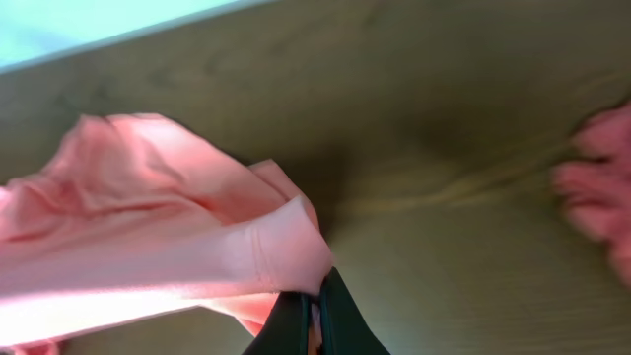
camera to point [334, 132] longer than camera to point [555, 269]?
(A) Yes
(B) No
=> A
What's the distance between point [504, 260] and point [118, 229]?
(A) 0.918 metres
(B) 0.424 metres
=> B
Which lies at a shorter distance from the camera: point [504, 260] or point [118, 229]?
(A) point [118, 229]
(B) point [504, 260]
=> B
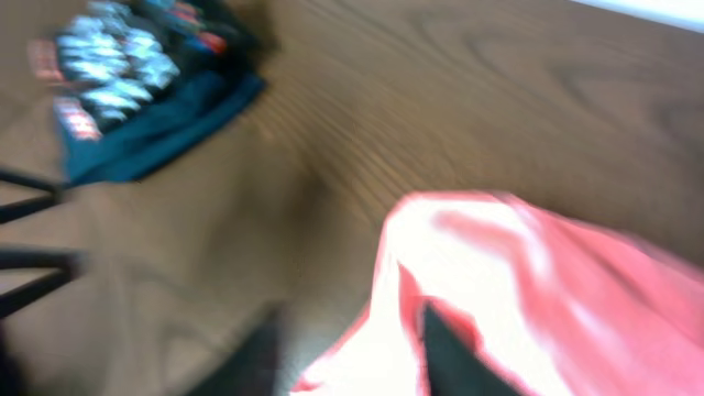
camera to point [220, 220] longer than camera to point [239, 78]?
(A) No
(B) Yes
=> A
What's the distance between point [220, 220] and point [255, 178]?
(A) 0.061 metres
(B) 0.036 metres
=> A
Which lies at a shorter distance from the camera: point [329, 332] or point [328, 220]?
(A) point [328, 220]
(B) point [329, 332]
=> B
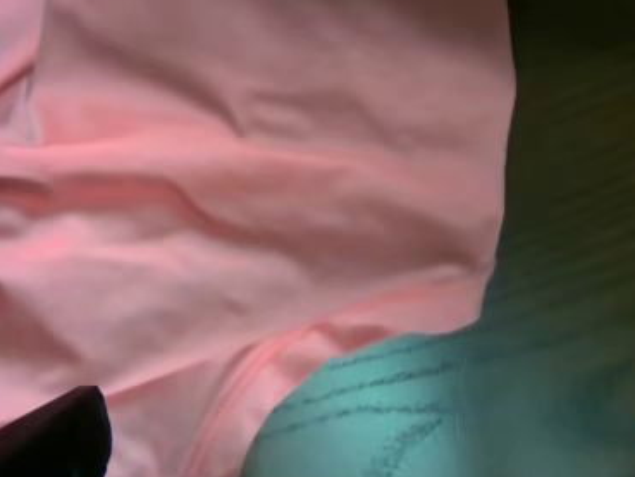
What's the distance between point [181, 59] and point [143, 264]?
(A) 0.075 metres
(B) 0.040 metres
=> A
